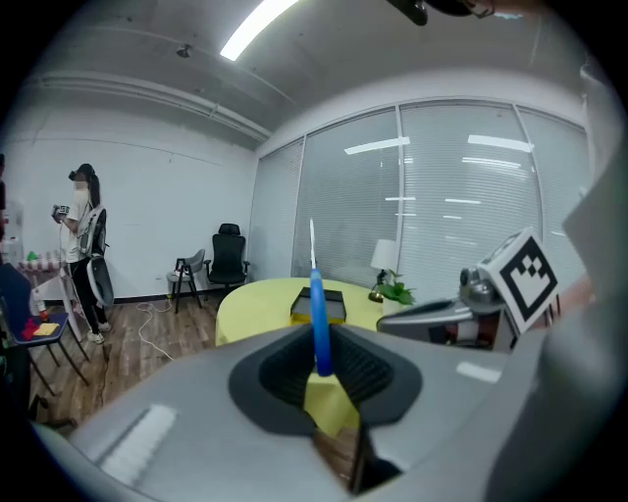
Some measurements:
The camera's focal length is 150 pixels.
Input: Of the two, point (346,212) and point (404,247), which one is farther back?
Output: point (346,212)
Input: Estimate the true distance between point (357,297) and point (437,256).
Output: about 63.4 cm
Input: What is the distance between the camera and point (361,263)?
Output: about 120.9 cm
